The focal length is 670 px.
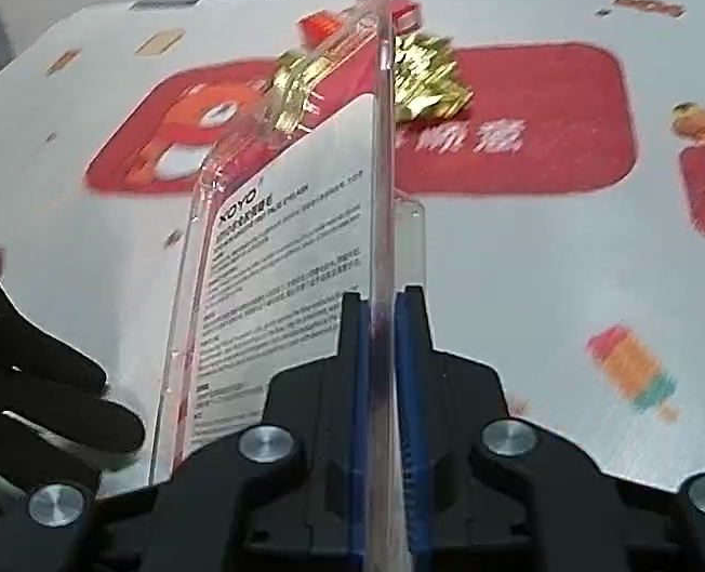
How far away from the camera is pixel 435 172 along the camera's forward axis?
38.3 centimetres

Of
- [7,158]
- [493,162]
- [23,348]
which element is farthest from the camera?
[7,158]

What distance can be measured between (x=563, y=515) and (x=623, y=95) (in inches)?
15.25

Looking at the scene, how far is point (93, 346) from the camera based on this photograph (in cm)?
34.1

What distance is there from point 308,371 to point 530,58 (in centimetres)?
41.5

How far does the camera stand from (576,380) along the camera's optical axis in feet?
0.877

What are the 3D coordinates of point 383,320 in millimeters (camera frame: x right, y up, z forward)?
(6, -7, 126)

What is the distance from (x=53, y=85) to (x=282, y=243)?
21.50 inches

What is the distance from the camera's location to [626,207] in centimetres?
32.7

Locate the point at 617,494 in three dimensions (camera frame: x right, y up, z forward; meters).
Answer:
(0.031, -0.026, 0.073)

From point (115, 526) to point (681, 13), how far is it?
0.537 m

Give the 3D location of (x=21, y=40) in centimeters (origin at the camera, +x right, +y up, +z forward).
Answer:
(-77.2, 52.7, 131.9)

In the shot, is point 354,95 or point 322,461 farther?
point 354,95

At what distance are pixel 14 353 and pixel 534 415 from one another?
7.95 inches

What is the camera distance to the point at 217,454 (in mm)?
83

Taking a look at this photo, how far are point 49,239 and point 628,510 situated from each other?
42.2 cm

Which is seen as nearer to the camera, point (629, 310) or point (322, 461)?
point (322, 461)

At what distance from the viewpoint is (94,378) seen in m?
0.257

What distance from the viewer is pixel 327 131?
0.533 ft

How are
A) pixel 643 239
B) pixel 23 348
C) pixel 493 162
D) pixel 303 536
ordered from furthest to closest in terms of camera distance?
pixel 493 162 → pixel 643 239 → pixel 23 348 → pixel 303 536

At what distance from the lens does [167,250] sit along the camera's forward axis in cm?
38.4

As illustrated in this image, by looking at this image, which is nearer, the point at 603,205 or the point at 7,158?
the point at 603,205

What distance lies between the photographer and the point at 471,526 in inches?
2.96
